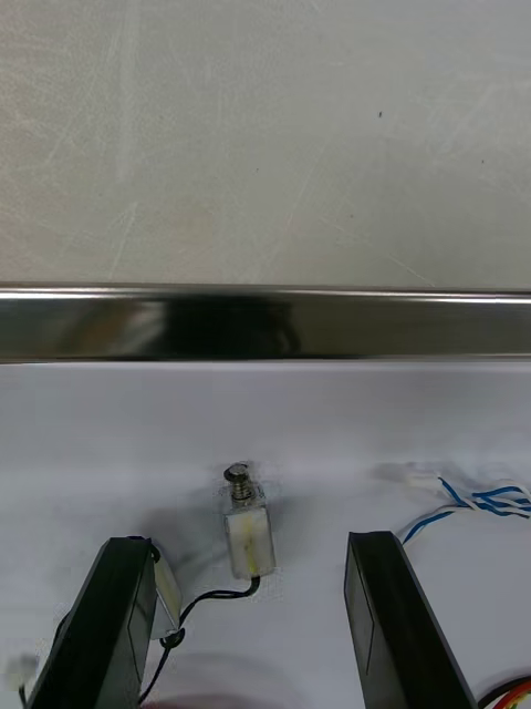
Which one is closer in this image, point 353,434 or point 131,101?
point 131,101

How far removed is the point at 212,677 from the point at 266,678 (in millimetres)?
16

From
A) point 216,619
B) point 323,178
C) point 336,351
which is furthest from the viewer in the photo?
point 216,619

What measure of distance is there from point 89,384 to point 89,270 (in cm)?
2.5

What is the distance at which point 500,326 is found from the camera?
0.074m

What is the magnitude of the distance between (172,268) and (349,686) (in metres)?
0.142

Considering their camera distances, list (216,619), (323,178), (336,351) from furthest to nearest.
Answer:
(216,619) > (323,178) > (336,351)

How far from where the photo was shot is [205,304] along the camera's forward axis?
0.221 feet

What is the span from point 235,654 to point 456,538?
7.3 centimetres

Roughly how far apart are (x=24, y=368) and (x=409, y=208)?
0.092 meters

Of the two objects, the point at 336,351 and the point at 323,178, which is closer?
the point at 336,351

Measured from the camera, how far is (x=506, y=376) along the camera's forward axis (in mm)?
110

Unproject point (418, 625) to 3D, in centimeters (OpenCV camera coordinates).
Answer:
(2.9, 4.9, 7.5)

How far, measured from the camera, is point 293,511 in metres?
0.115

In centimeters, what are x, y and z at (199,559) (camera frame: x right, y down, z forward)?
(-1.5, 5.8, 11.6)

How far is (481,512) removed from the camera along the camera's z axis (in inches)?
4.83

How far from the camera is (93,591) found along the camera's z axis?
0.083 meters

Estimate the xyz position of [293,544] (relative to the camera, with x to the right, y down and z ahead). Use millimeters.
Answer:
(11, 55, 118)

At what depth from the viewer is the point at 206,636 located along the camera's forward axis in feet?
0.408

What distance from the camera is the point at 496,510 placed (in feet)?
0.404

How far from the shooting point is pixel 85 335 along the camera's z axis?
67mm

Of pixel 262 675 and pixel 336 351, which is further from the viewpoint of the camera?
pixel 262 675

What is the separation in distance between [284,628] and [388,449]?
0.210 ft
